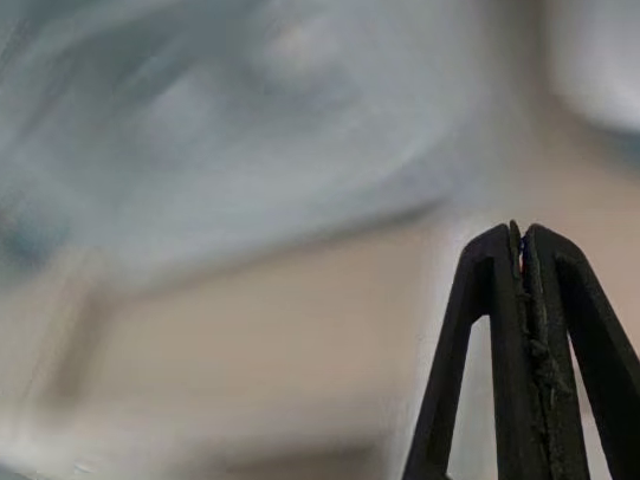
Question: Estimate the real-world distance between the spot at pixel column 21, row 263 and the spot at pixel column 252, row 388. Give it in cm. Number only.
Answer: 40.7

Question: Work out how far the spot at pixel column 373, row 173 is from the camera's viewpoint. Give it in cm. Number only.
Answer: 59.4

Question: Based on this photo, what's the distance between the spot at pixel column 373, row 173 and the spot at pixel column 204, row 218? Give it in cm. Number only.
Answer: 16.5

